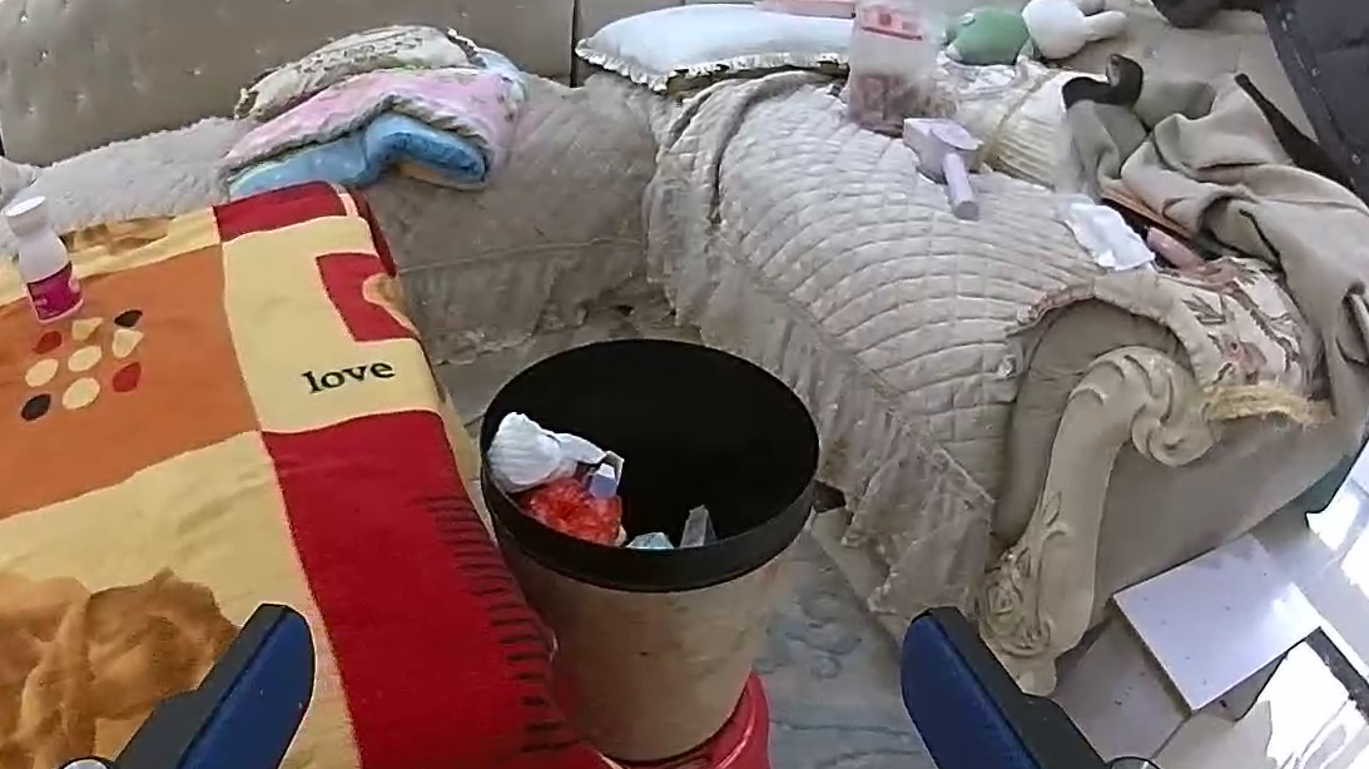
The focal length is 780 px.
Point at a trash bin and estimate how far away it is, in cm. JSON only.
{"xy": [654, 619], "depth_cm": 40.5}
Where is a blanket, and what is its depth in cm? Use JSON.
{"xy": [114, 517], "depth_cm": 36.7}
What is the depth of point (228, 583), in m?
0.33
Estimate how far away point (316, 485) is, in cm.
38.1
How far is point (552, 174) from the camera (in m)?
1.31
